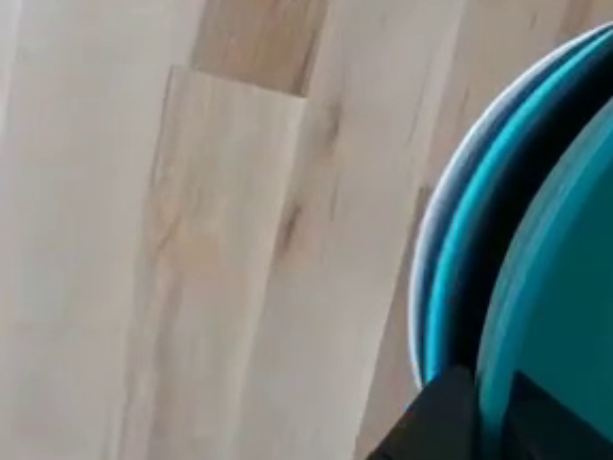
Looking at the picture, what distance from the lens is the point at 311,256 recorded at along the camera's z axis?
0.806 ft

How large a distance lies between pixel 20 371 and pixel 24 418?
17 millimetres

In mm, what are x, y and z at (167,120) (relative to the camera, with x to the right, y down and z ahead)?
(-44, -36, 242)

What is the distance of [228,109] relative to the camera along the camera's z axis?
0.790ft

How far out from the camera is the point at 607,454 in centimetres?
6.9

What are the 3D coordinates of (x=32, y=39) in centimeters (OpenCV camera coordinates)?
(-8.5, -6.0, 24.1)

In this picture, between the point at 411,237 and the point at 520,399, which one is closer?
the point at 520,399

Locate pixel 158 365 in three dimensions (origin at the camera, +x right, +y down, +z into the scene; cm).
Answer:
(-5.1, 4.8, 25.2)

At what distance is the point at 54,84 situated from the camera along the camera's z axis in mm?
242

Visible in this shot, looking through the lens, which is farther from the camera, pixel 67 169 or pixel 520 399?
pixel 67 169

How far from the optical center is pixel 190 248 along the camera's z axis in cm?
24.7

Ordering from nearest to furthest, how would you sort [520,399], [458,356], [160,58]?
[520,399], [458,356], [160,58]

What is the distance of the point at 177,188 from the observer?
244 millimetres

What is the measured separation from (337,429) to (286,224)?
0.255ft

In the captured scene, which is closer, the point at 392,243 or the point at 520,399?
the point at 520,399

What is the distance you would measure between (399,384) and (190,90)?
12.5 centimetres

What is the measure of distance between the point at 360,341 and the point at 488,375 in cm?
16.3

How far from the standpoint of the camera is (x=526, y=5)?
233mm

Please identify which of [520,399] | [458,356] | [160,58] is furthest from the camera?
[160,58]

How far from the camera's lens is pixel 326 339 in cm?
24.9

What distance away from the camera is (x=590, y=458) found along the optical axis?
2.67 inches

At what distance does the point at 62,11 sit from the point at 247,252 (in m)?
0.095

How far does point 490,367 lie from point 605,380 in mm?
41
